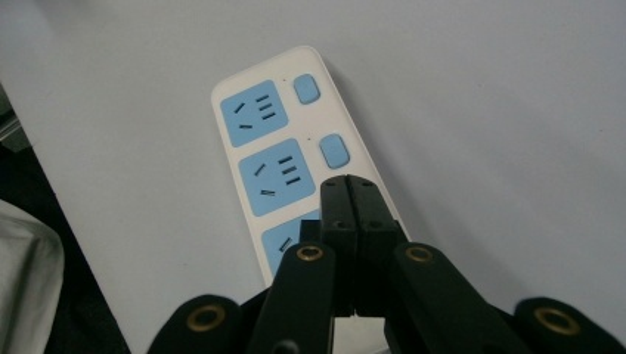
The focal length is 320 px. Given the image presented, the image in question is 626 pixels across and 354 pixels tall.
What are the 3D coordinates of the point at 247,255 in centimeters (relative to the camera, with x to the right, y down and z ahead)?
(-3.8, 4.6, 18.8)

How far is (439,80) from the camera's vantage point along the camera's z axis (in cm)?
19.8

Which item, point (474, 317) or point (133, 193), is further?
point (133, 193)

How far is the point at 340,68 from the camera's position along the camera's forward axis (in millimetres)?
215

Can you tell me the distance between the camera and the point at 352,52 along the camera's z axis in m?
0.22

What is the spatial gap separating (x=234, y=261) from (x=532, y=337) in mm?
161

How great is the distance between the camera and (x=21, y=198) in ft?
1.21

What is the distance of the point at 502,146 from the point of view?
17.8 cm

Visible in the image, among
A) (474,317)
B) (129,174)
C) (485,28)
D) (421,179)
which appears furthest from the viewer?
(129,174)

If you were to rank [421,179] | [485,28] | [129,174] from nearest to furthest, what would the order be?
[421,179] → [485,28] → [129,174]

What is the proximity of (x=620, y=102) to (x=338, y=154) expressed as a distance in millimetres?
155

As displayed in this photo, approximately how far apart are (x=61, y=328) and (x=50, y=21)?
0.29m

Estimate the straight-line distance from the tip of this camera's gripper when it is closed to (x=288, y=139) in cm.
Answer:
6.8

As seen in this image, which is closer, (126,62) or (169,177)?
(169,177)

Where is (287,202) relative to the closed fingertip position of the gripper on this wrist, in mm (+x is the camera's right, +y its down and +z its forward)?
(-21, 6, 48)

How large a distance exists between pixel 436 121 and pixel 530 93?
0.180 feet

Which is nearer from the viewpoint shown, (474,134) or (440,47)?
(474,134)

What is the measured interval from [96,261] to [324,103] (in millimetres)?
177

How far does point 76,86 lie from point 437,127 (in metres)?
0.28

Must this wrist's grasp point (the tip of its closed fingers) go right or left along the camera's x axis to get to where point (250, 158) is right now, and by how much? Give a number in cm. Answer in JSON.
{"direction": "left", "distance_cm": 4.2}

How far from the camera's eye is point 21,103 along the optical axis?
0.27 metres

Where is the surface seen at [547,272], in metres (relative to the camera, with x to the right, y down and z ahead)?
(0.114, 0.047, 0.155)

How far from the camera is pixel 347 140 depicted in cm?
16.5

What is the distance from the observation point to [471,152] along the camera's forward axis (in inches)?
7.11

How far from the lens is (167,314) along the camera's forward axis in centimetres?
18.7

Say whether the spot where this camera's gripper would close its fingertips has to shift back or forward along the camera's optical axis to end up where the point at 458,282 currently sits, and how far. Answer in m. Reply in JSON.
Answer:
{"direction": "back", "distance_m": 0.051}

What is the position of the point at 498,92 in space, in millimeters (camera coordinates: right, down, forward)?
(109, -50, 188)
